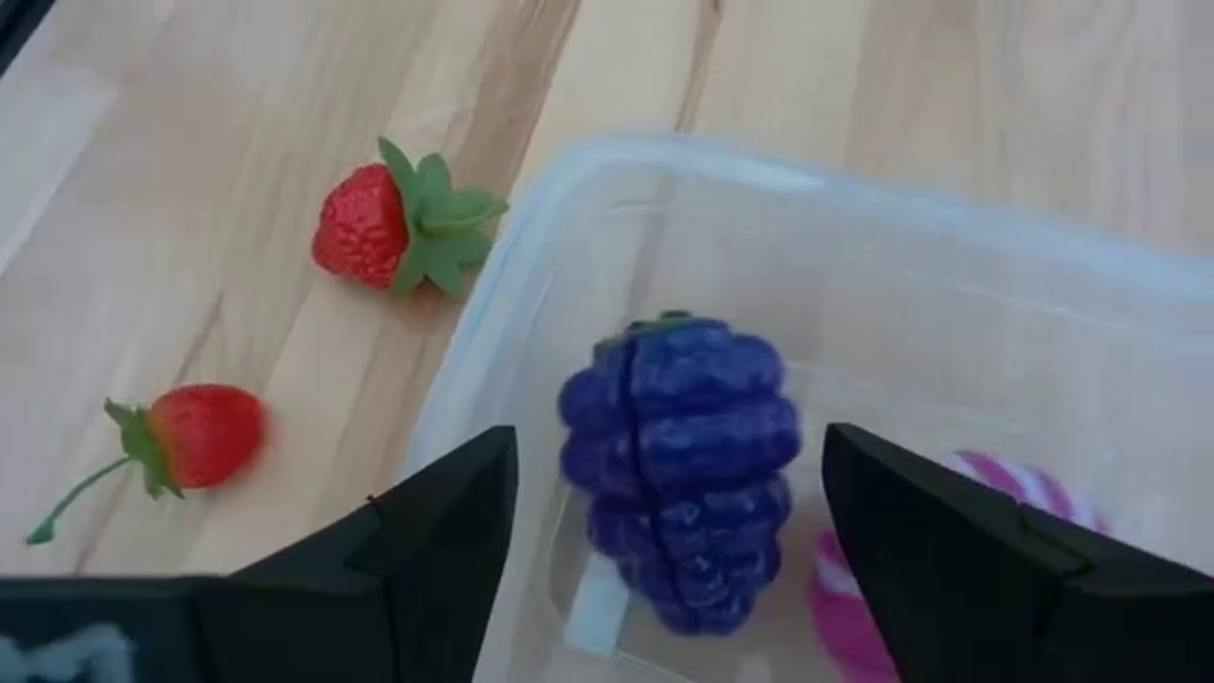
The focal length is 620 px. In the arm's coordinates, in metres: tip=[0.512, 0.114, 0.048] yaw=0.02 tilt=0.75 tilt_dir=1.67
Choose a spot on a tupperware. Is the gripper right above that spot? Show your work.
Tupperware: pixel (979, 329)
Going straight down, the gripper lands at: (667, 451)
Error right in the image ~ 0.086 m
Error up in the image ~ 0.042 m
Image right, in the arm's axes = (cos(yaw), sin(yaw)) = (cos(0.02), sin(0.02)) = (1.000, 0.020)
Image up, in the arm's axes = (-sin(yaw), cos(yaw)) = (-0.020, 1.000)
Move = error right * image right + error up * image up = 0.086 * (1.000, 0.020) + 0.042 * (-0.020, 1.000) = (0.085, 0.044) m
Goal = tip + move = (0.512, 0.114) + (0.085, 0.044) = (0.597, 0.158) m
Length of the move = sqrt(0.085**2 + 0.044**2) = 0.096 m
Lined up (within 0.02 m)? 0.096 >= 0.02, so no
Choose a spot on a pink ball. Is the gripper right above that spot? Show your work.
Pink ball: pixel (848, 634)
Going straight down, the gripper lands at: (667, 451)
Error right in the image ~ 0.032 m
Error up in the image ~ -0.031 m
Image right, in the arm's axes = (cos(yaw), sin(yaw)) = (cos(0.02), sin(0.02)) = (1.000, 0.020)
Image up, in the arm's axes = (-sin(yaw), cos(yaw)) = (-0.020, 1.000)
Move = error right * image right + error up * image up = 0.032 * (1.000, 0.020) + (-0.031) * (-0.020, 1.000) = (0.033, -0.030) m
Goal = tip + move = (0.512, 0.114) + (0.033, -0.030) = (0.545, 0.084) m
Length of the move = sqrt(0.033**2 + (-0.030)**2) = 0.045 m
Lined up (within 0.02 m)? 0.045 >= 0.02, so no
